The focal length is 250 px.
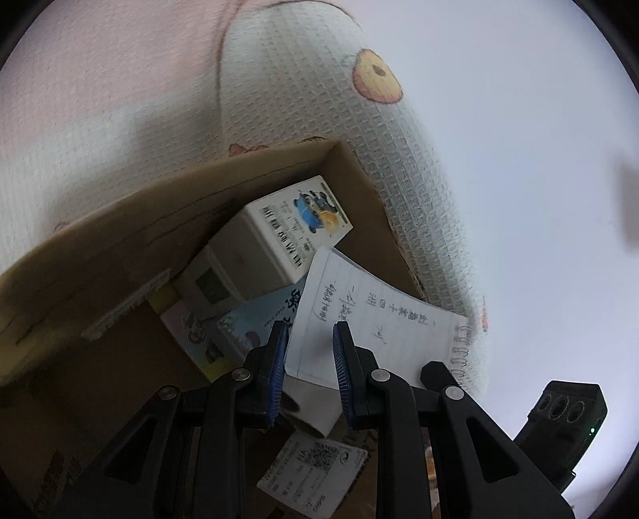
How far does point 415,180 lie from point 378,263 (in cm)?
7.6

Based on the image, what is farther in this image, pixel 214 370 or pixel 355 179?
pixel 214 370

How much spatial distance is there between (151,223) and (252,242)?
0.054 m

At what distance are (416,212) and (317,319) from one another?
4.97 inches

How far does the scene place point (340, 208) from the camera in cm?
18.0

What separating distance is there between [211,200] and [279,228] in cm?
4.0

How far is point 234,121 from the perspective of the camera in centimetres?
19.6

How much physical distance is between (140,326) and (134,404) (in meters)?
0.080

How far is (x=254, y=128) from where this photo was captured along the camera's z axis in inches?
7.66

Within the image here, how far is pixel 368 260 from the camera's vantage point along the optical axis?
0.200m

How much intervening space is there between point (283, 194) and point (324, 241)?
3.9 cm

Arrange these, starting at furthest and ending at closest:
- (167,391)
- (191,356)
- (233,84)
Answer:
(191,356) → (233,84) → (167,391)

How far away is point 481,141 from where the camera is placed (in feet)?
0.651

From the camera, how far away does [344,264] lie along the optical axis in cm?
15.2

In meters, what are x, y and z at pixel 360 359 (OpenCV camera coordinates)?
(0.018, 0.039, 0.096)

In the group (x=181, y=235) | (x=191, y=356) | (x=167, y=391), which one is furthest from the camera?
(x=191, y=356)

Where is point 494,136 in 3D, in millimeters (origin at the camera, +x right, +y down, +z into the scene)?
(196, -143, 192)

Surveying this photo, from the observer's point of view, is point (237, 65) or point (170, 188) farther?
point (237, 65)

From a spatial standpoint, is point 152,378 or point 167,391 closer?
point 167,391

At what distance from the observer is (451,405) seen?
63mm

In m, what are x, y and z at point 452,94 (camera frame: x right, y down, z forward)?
(0.137, -0.174, 0.177)

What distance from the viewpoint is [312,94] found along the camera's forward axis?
162mm

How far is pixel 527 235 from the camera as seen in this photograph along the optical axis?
232 mm
